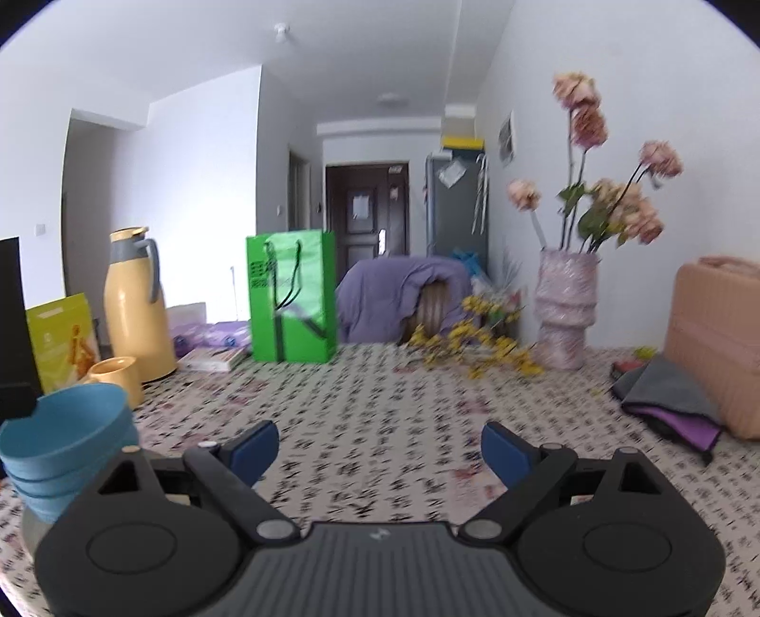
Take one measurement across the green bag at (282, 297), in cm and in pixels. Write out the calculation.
Physical span ≈ 18.3 cm
Opposite edges: (249, 298), (334, 296)
Span in pixels = sqrt((334 - 249)^2 + (298 - 296)^2) = 85 px
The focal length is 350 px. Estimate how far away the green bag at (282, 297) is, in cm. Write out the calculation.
Depth = focal length * physical span / span in pixels = 350 * 18.3 / 85 = 75.4 cm
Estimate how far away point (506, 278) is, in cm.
246.6
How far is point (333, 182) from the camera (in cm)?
473.8
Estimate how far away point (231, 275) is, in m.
2.88
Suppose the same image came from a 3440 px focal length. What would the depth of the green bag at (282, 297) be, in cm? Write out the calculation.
Depth = focal length * physical span / span in pixels = 3440 * 18.3 / 85 = 740.6 cm
